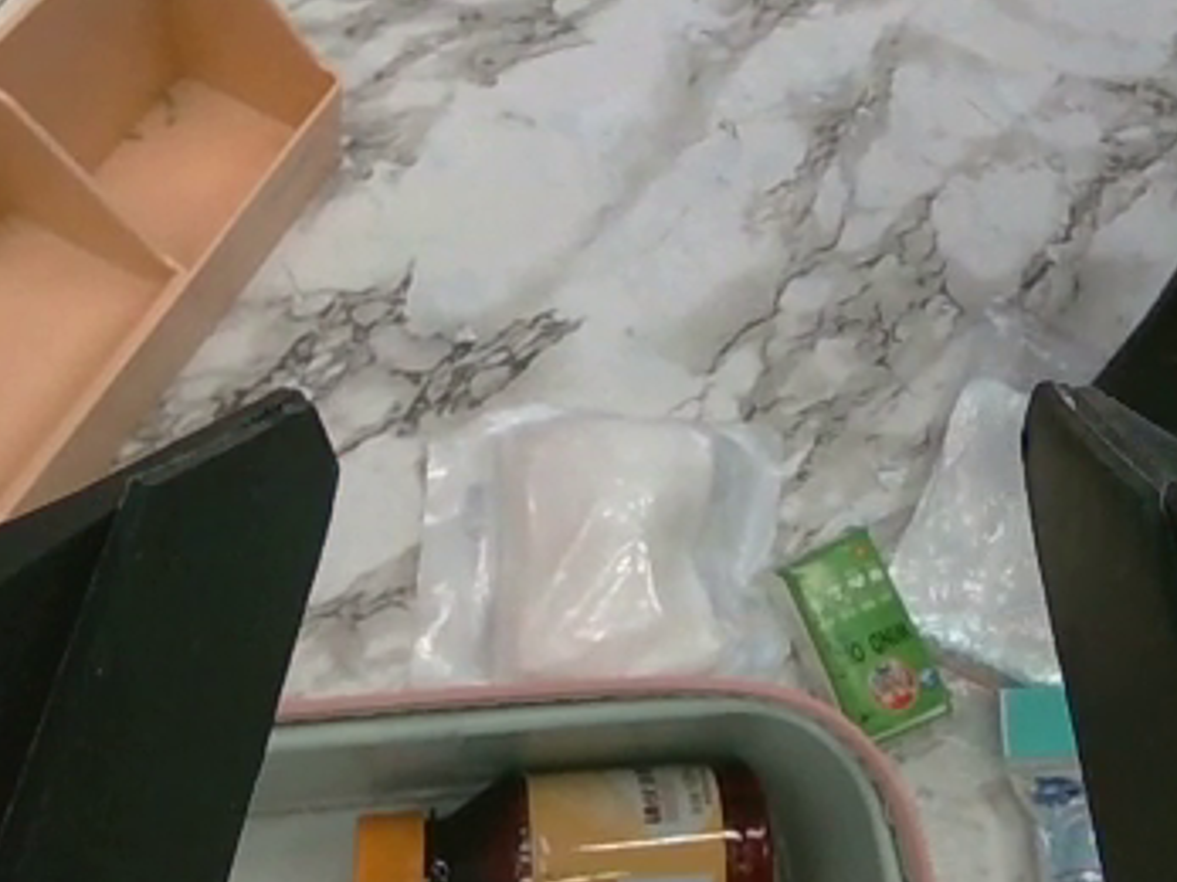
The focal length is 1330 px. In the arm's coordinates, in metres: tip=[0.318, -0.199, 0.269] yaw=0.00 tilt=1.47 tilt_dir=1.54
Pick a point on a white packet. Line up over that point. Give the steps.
White packet: pixel (595, 541)
Going straight down, the gripper lands at: (490, 804)
Gap right in the picture ≈ 0.024 m
Gap up in the picture ≈ 0.074 m
Picture right, in the arm's axes = (cos(yaw), sin(yaw)) = (cos(0.00), sin(0.00)) = (1.000, 0.000)
Picture up, in the arm's axes = (-sin(yaw), cos(yaw)) = (0.000, 1.000)
Move = gap right × picture right + gap up × picture up = 0.024 × (1.000, 0.000) + 0.074 × (0.000, 1.000) = (0.024, 0.074) m
New position = tip + move = (0.318, -0.199) + (0.024, 0.074) = (0.342, -0.125) m
Length of the move = √(0.024² + 0.074²) = 0.078 m
Lined up before moving (within 0.02 m)? 0.078 ≥ 0.02, so no
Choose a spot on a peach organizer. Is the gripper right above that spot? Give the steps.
Peach organizer: pixel (42, 208)
Going straight down, the gripper lands at: (490, 804)
Gap right in the picture ≈ -0.138 m
Gap up in the picture ≈ 0.149 m
Picture right, in the arm's axes = (cos(yaw), sin(yaw)) = (cos(0.00), sin(0.00)) = (1.000, 0.000)
Picture up, in the arm's axes = (-sin(yaw), cos(yaw)) = (0.000, 1.000)
Move = gap right × picture right + gap up × picture up = -0.138 × (1.000, 0.000) + 0.149 × (0.000, 1.000) = (-0.138, 0.149) m
New position = tip + move = (0.318, -0.199) + (-0.138, 0.149) = (0.180, -0.050) m
Length of the move = √((-0.138)² + 0.149²) = 0.203 m
Lined up (within 0.02 m)? 0.203 ≥ 0.02, so no
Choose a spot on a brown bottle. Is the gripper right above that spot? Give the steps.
Brown bottle: pixel (639, 859)
Going straight down, the gripper lands at: (490, 804)
Gap right in the picture ≈ 0.036 m
Gap up in the picture ≈ -0.012 m
Picture right, in the arm's axes = (cos(yaw), sin(yaw)) = (cos(0.00), sin(0.00)) = (1.000, 0.000)
Picture up, in the arm's axes = (-sin(yaw), cos(yaw)) = (0.000, 1.000)
Move = gap right × picture right + gap up × picture up = 0.036 × (1.000, 0.000) + (-0.012) × (0.000, 1.000) = (0.036, -0.012) m
New position = tip + move = (0.318, -0.199) + (0.036, -0.012) = (0.354, -0.211) m
Length of the move = √(0.036² + (-0.012)²) = 0.038 m
Lined up (within 0.02 m)? 0.038 ≥ 0.02, so no
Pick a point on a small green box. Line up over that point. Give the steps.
Small green box: pixel (886, 690)
Going straight down, the gripper lands at: (490, 804)
Gap right in the picture ≈ 0.112 m
Gap up in the picture ≈ 0.040 m
Picture right, in the arm's axes = (cos(yaw), sin(yaw)) = (cos(0.00), sin(0.00)) = (1.000, 0.000)
Picture up, in the arm's axes = (-sin(yaw), cos(yaw)) = (0.000, 1.000)
Move = gap right × picture right + gap up × picture up = 0.112 × (1.000, 0.000) + 0.040 × (0.000, 1.000) = (0.112, 0.040) m
New position = tip + move = (0.318, -0.199) + (0.112, 0.040) = (0.430, -0.159) m
Length of the move = √(0.112² + 0.040²) = 0.119 m
Lined up before moving (within 0.02 m)? 0.119 ≥ 0.02, so no
